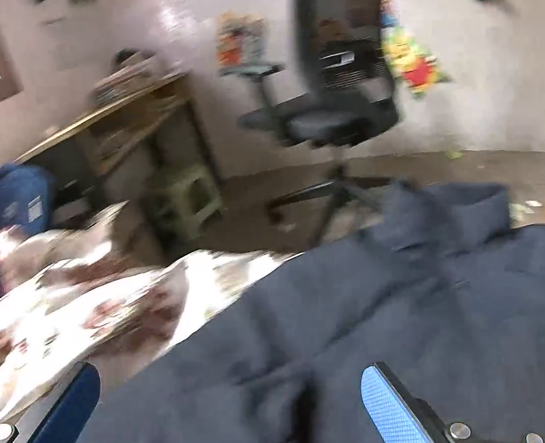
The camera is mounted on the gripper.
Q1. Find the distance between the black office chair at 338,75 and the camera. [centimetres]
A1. About 80.0 cm.

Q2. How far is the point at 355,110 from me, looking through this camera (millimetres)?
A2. About 850 mm.

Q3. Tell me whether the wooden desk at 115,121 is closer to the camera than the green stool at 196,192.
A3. Yes.

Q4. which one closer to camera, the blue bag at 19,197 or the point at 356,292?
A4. The point at 356,292.

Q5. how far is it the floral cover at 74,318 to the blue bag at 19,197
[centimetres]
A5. About 41.5 cm.

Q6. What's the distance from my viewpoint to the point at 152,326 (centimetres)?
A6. About 37.7 cm.

